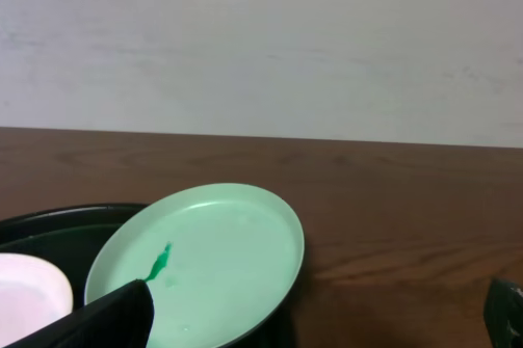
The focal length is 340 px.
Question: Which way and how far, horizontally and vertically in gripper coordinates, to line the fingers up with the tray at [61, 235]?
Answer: Shift 25.8 centimeters to the left and 11.8 centimeters down.

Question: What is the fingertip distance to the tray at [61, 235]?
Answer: That's about 35.8 centimeters.

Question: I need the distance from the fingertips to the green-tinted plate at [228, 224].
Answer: approx 25.9 centimeters

